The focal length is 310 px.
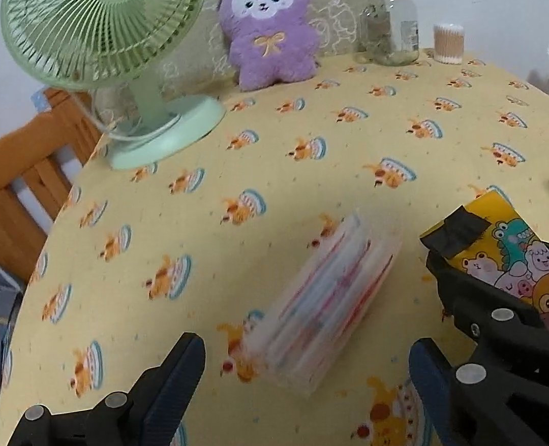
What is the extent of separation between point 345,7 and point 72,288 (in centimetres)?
57.9

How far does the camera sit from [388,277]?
163 mm

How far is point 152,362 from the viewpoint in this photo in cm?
15.7

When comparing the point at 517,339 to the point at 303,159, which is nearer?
the point at 517,339

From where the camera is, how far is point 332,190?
0.228m

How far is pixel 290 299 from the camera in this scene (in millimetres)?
143

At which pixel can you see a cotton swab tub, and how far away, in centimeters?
[448,43], 40.6 centimeters

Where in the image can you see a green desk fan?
[108, 10]

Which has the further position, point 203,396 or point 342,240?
point 342,240

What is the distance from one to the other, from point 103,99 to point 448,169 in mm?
571

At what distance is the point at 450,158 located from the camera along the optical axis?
0.751ft

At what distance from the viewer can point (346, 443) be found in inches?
4.18

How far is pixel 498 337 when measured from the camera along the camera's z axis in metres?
0.061

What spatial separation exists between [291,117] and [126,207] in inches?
7.91

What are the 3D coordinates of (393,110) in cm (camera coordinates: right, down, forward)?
(12.6, -12.5, 30.8)

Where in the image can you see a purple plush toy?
(271,26)

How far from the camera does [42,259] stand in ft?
0.870

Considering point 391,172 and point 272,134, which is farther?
point 272,134

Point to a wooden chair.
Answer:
(6, 199)

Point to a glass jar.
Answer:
[390, 26]

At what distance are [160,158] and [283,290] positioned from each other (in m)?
0.246

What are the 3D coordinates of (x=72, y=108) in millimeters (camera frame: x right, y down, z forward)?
(-367, -214, 455)
